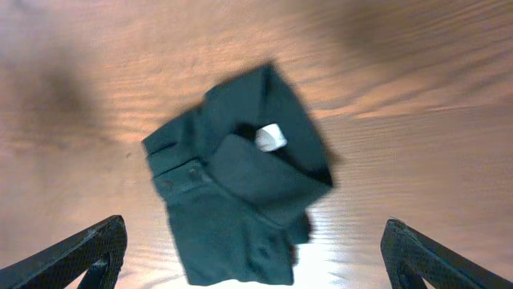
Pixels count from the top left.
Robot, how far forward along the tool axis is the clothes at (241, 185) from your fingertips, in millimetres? 159
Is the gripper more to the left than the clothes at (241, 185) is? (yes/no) No.
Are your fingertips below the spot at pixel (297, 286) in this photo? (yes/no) No.
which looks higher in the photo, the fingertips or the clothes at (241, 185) The clothes at (241, 185).
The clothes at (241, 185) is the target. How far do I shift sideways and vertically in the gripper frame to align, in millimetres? left: 14; down: 82
